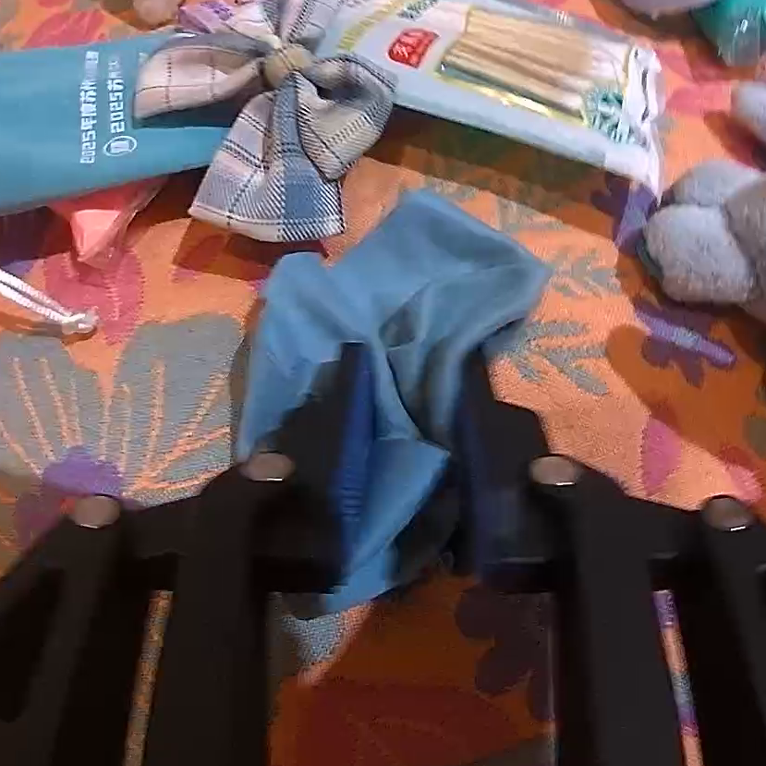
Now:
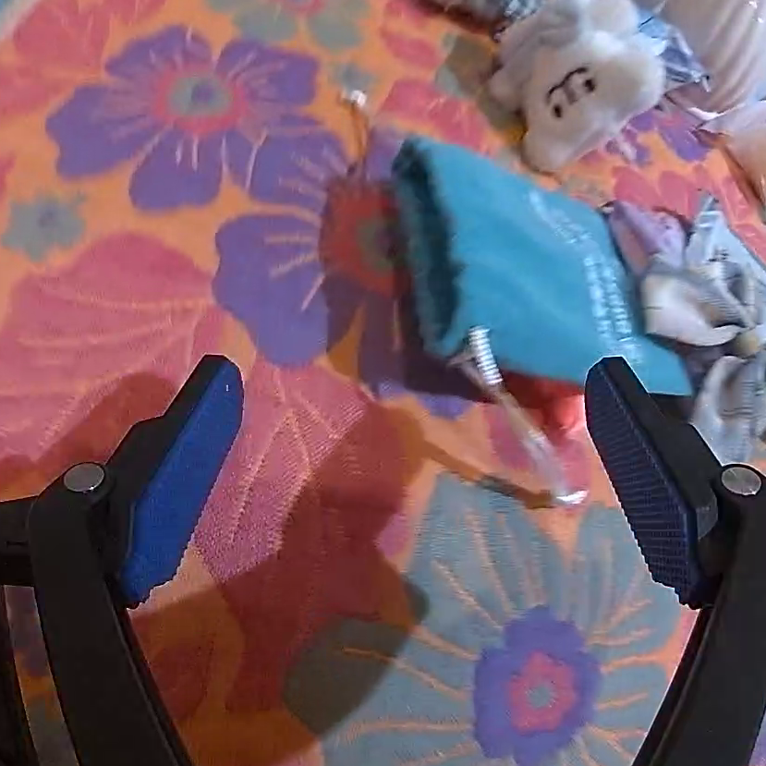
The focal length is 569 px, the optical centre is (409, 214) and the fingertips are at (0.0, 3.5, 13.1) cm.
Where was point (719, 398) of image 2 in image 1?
[251, 148]
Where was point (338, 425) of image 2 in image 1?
out of view
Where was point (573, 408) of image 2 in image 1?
[78, 231]
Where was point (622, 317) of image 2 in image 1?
[118, 118]
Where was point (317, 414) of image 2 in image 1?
out of view
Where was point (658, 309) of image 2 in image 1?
[146, 89]
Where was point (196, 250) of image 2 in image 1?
out of view
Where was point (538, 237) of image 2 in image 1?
[16, 89]
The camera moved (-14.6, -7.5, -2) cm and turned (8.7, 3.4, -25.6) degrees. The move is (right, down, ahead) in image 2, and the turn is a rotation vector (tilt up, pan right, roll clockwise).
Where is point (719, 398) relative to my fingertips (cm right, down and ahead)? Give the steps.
In image 1: (251, 148)
Lens distortion: too large to triangulate
Depth by eye: about 16.0 cm
Right of the camera: about 10.2 cm
Down from the camera: about 6.1 cm
Offset = (right, down, depth) - fingertips = (10.2, 6.1, 16.0) - (0.0, 3.5, 13.1) = (10.2, 2.6, 2.9) cm
Between the fingers? no
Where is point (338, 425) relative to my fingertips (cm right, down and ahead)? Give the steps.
In image 1: out of view, so can't triangulate
Depth by eye: about 14.3 cm
Right of the camera: about -1.9 cm
Down from the camera: about 5.6 cm
Offset = (right, down, depth) - fingertips = (-1.9, 5.6, 14.3) - (0.0, 3.5, 13.1) = (-1.9, 2.1, 1.2) cm
Between the fingers? no
